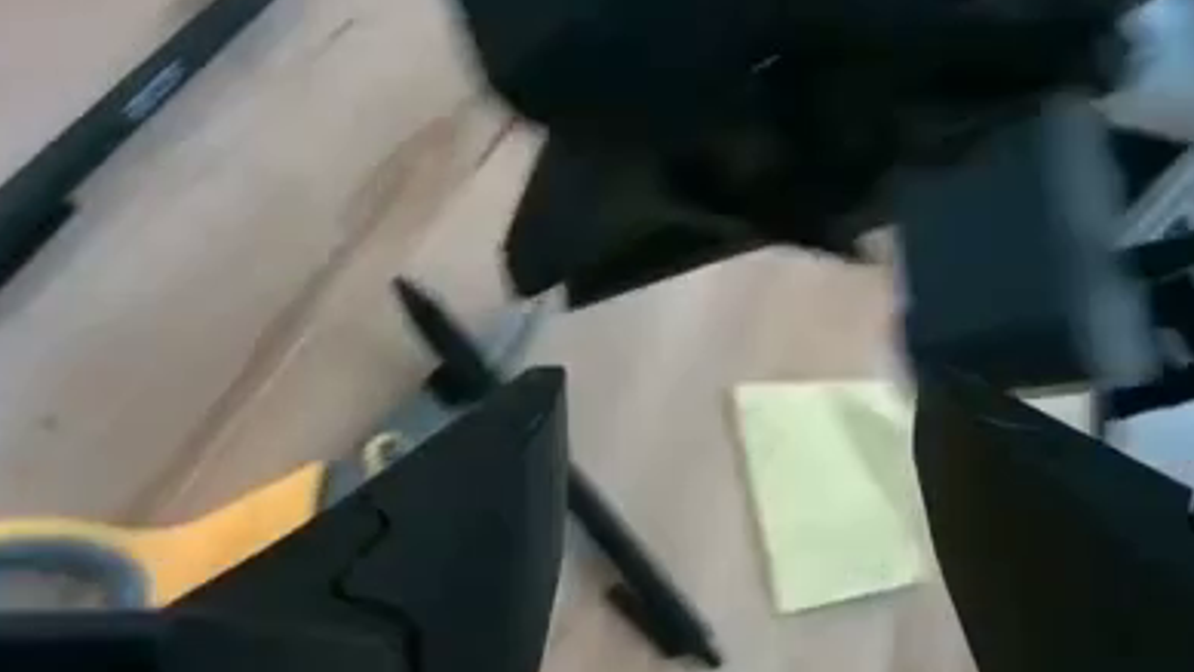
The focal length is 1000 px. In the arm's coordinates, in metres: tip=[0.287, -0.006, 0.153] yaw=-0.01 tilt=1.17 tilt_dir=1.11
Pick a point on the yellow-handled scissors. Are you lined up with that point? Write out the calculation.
Yellow-handled scissors: at (139, 566)
Spot straight below the gripper: (165, 647)
Offset right in the picture ≈ -0.010 m
Offset up in the picture ≈ 0.012 m
Picture right, in the arm's axes = (cos(yaw), sin(yaw)) = (cos(-0.01), sin(-0.01)) = (1.000, -0.010)
Picture up, in the arm's axes = (-sin(yaw), cos(yaw)) = (0.010, 1.000)
Move = offset right * picture right + offset up * picture up = -0.010 * (1.000, -0.010) + 0.012 * (0.010, 1.000) = (-0.010, 0.012) m
New position = tip + move = (0.287, -0.006) + (-0.010, 0.012) = (0.277, 0.006) m
Distance to move = sqrt((-0.010)^2 + 0.012^2) = 0.016 m
Lined up (within 0.02 m)? 0.016 < 0.02, so yes
